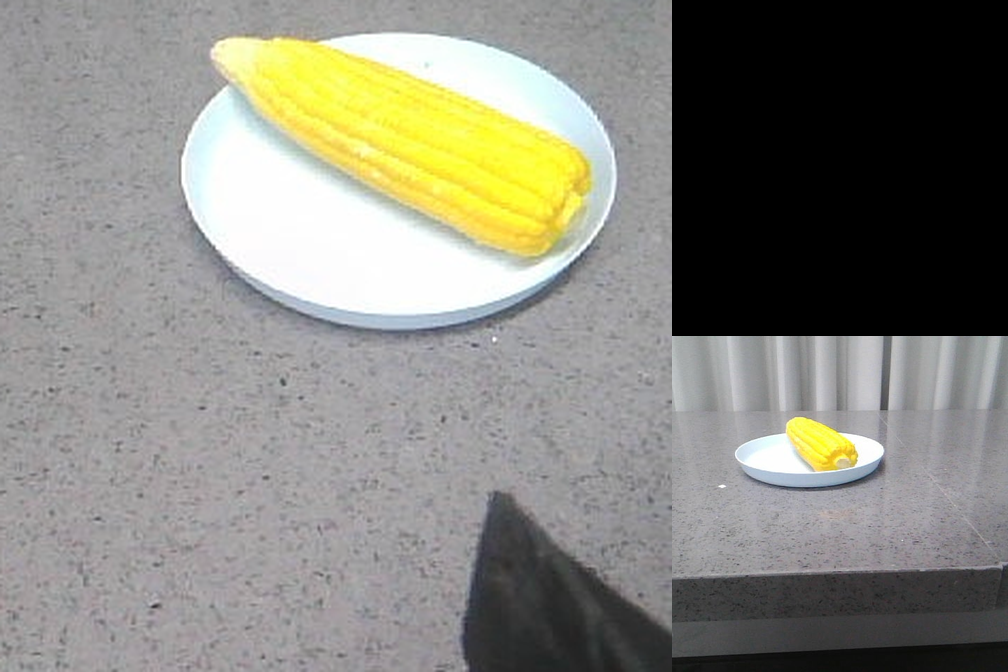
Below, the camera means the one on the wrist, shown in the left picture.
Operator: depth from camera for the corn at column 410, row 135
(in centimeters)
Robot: 42.4
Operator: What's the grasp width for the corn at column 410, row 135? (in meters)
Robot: 0.049
